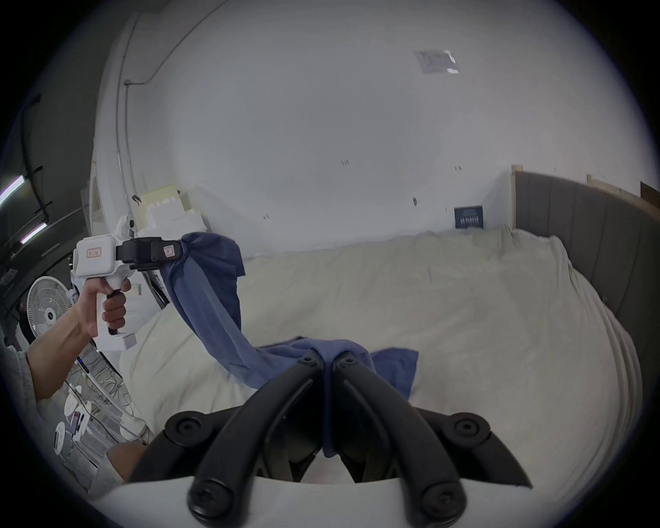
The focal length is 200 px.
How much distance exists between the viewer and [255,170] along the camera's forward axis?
117.2 centimetres

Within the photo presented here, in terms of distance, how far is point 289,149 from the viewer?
3.429 feet

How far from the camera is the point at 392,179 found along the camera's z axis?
0.955 metres

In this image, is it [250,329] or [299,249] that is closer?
[250,329]

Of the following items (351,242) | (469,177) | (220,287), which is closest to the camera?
(220,287)

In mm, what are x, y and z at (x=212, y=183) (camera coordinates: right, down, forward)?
(-965, -663, 1331)

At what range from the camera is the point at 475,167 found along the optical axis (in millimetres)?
763

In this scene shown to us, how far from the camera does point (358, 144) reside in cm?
92.2

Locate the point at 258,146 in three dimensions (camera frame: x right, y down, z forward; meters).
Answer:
(-0.475, -0.781, 1.087)

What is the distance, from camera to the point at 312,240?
127.5cm

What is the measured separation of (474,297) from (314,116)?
1.158 meters

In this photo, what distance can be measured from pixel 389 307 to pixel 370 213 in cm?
69.5

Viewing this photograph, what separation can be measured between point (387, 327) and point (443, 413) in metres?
0.250

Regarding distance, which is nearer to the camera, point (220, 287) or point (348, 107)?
point (220, 287)

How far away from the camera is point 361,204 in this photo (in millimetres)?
1070

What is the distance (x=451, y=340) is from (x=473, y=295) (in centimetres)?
17.4

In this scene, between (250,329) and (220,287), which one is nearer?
(220,287)

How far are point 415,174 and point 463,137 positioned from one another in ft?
1.158

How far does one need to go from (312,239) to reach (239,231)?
660 millimetres

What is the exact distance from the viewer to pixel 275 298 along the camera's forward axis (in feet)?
2.390

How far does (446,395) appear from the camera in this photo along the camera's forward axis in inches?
10.16

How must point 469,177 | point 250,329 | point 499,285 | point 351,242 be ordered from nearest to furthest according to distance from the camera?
1. point 499,285
2. point 250,329
3. point 469,177
4. point 351,242

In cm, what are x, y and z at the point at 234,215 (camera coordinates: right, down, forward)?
(-76.1, -38.9, 139.7)
